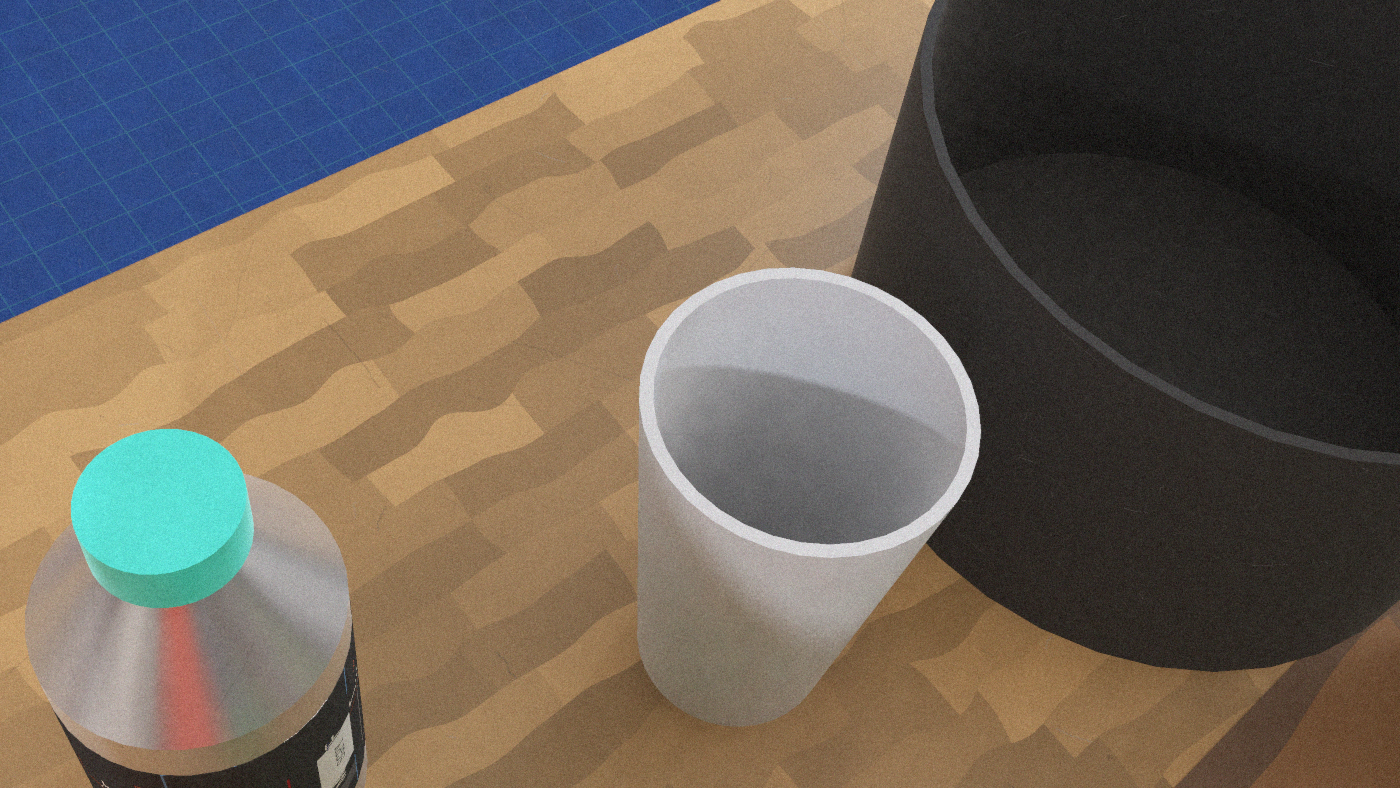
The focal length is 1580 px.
- I want to know how far pixel 799,355 is from the camera. I need it in centimetres.
- 37.4 cm
- Estimate how far from the lens the cup located at 791,457 is. I need it in centimetres.
- 40.3 cm
- Give me the range from the camera to the bottle located at 197,626. I need it in centimetres.
- 29.0 cm
- More than 100 cm between the camera and pixel 243,458? Yes or no?
- no
